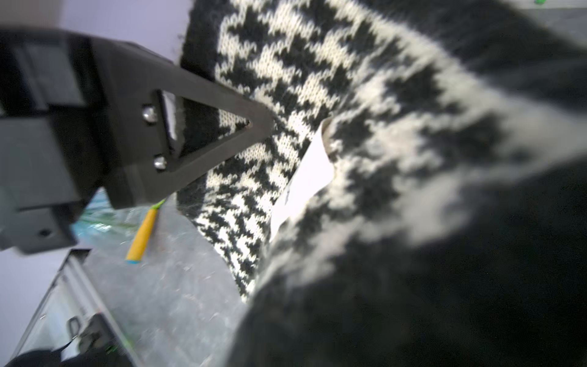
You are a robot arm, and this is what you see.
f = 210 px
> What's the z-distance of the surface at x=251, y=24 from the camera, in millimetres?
98 mm
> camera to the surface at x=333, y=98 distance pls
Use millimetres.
104 mm
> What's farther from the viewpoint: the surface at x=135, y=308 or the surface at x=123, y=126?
the surface at x=135, y=308
